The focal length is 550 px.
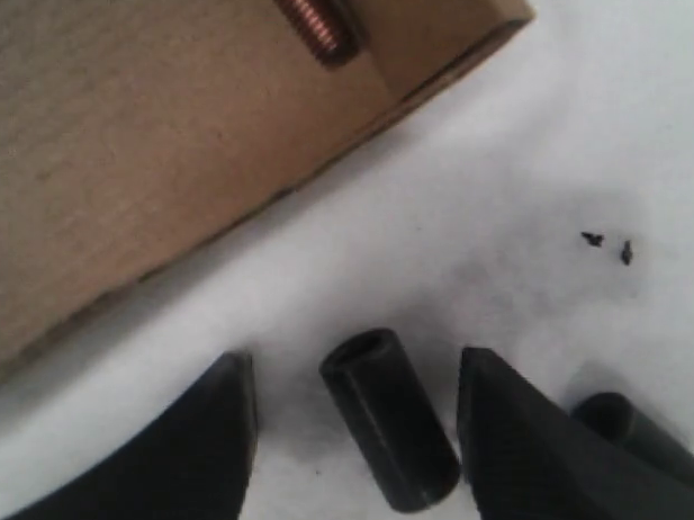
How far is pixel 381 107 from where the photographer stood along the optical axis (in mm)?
120

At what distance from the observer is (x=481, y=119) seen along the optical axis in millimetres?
125

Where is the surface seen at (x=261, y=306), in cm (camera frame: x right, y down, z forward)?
(-1.9, 1.0, 12.3)

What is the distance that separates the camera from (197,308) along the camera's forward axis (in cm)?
12.1

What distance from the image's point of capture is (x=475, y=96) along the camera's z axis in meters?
0.125

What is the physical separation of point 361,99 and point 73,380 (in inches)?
3.40

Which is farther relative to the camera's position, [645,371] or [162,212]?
[645,371]

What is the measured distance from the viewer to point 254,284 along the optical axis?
0.122 meters

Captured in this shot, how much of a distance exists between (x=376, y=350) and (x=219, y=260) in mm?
39

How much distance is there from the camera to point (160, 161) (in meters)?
0.114

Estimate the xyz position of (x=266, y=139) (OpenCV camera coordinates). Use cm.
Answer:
(-1.7, -2.6, 11.7)

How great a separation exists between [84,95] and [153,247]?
33 mm

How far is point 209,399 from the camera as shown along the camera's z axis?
0.093 m

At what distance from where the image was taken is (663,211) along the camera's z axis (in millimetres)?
135

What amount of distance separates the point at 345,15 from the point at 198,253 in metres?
0.059

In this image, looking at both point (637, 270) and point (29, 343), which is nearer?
point (29, 343)
